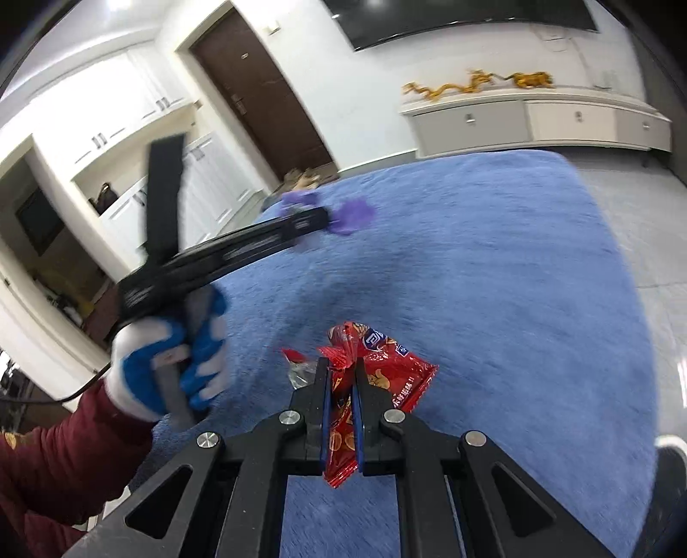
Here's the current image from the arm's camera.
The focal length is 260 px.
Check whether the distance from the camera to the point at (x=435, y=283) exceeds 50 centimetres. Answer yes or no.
No.
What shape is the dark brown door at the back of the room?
The door is a tall rectangle.
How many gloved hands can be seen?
One gloved hand
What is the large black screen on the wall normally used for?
Watching shows and videos
